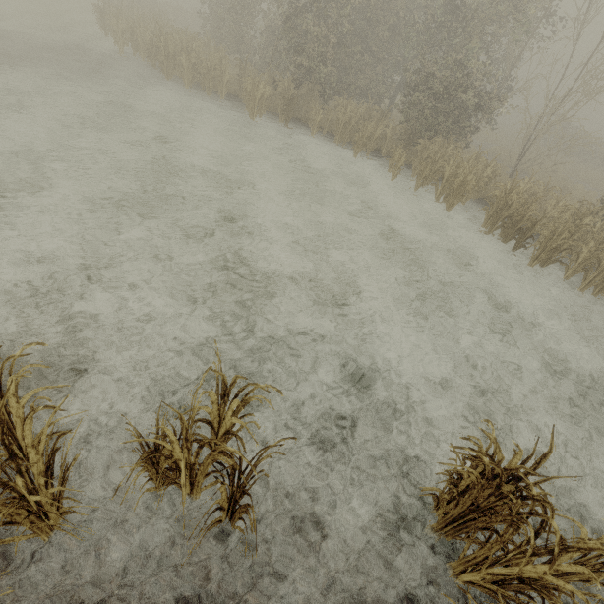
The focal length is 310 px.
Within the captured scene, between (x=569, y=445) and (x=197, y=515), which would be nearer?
(x=197, y=515)

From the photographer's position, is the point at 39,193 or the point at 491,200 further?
the point at 491,200

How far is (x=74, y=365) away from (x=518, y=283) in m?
10.6

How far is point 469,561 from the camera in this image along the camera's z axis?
326cm

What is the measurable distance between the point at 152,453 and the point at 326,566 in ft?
7.17

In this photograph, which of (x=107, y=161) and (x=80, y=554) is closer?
(x=80, y=554)

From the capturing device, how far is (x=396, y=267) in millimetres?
8195

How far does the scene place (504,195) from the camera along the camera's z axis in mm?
10658

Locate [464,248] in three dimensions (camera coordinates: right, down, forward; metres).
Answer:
(5.23, -1.73, 10.04)

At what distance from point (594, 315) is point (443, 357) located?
20.2 ft

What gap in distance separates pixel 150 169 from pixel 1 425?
8.66 m

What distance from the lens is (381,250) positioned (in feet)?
28.4

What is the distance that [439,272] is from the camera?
27.8 ft

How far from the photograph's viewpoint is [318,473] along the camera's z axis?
3.97 m

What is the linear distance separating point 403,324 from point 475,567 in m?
4.03

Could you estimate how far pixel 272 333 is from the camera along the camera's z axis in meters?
5.50

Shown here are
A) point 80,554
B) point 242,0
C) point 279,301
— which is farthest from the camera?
point 242,0

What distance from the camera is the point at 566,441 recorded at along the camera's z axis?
17.3 ft

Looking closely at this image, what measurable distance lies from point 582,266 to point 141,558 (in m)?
12.4

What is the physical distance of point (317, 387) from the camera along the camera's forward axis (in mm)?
4917

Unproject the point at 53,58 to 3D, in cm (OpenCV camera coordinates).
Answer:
(-1114, -1093, 1415)

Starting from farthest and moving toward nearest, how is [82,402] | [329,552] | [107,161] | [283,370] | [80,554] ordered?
[107,161], [283,370], [82,402], [329,552], [80,554]
